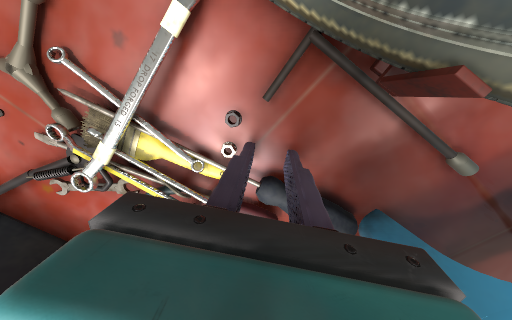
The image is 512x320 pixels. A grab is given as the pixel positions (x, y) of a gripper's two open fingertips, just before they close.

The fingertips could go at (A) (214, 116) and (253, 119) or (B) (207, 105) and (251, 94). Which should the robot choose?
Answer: A

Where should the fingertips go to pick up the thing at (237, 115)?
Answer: [[221, 104], [246, 131]]

